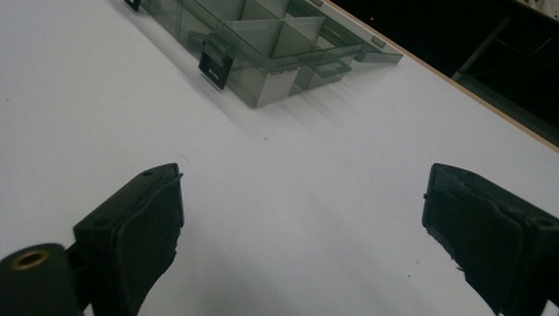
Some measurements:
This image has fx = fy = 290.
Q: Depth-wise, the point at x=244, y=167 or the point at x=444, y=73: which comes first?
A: It's the point at x=244, y=167.
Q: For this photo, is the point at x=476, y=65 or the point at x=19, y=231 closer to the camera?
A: The point at x=19, y=231, by the look of it.
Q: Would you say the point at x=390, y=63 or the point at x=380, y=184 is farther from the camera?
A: The point at x=390, y=63 sits farther back.
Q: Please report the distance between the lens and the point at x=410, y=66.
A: About 394 millimeters.
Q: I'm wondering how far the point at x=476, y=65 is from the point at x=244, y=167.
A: Around 1662 millimeters.
